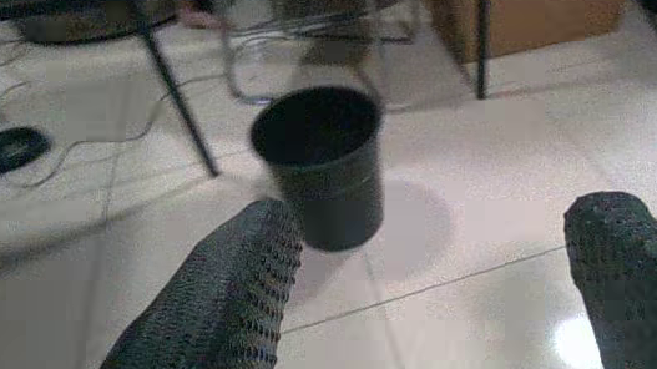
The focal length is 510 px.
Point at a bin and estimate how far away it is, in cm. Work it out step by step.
Position in the image: (319, 166)
Endpoints: (269, 170), (380, 166)
Span in the image = √((380 - 269)² + (170 - 166)²) = 111 px
Physical span ≈ 19.8 cm
Distance = focal length · physical span / span in the image = 510 · 19.8 / 111 = 91.0 cm
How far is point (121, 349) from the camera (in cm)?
6.3
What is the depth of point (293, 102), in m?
1.00
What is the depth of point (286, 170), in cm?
86.0
